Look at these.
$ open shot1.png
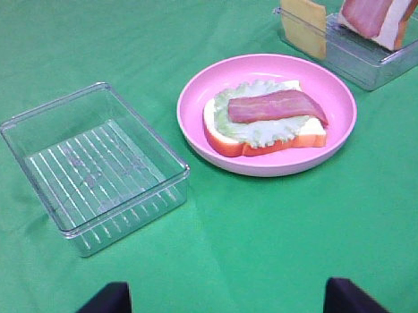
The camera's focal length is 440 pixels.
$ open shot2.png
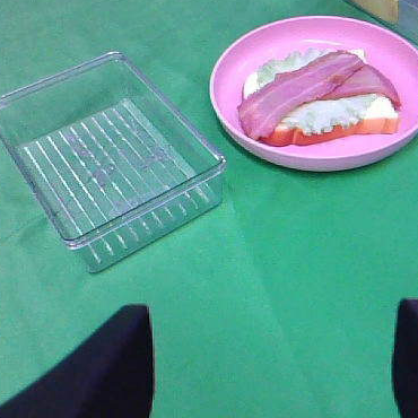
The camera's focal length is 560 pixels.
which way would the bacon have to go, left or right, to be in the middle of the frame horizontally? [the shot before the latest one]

left

